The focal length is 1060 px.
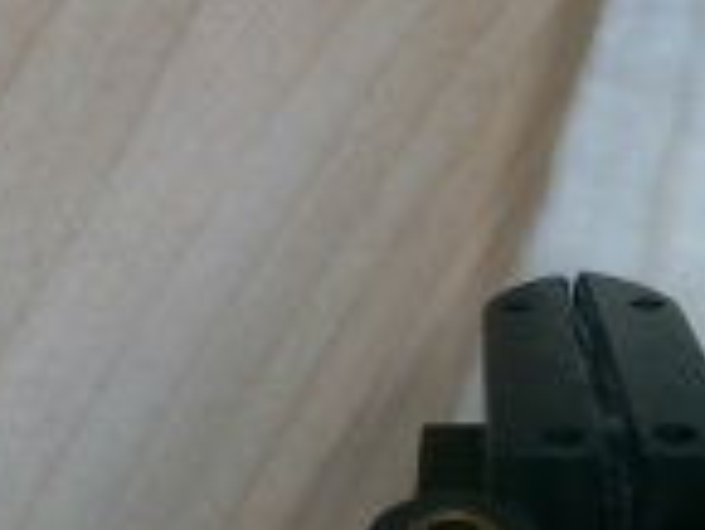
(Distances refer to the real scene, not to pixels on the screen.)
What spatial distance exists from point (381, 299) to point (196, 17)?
0.04m

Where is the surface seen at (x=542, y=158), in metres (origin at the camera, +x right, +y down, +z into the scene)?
(0.023, -0.012, 0.124)

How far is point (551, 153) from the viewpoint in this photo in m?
0.12

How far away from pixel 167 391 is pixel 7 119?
38 millimetres

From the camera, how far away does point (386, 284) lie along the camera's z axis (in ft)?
0.39

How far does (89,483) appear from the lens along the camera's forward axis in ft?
0.36

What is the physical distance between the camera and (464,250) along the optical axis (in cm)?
12.0

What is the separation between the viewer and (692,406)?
79 millimetres

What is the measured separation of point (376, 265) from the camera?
0.391ft

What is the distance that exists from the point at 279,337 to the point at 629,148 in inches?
1.69

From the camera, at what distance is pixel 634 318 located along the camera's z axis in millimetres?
92

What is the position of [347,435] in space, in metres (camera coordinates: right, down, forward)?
(0.000, 0.018, 0.111)

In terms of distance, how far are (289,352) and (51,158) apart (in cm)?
3.5

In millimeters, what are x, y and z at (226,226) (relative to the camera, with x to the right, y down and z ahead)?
(-13, -4, 121)

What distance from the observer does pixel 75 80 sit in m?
0.13

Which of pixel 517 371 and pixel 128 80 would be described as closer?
pixel 517 371

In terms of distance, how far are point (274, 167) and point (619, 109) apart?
4.0 cm

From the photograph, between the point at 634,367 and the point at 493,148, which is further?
the point at 493,148

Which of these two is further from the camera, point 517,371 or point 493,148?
point 493,148

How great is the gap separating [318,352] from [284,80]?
0.03 m

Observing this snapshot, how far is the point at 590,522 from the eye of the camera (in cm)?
7.6
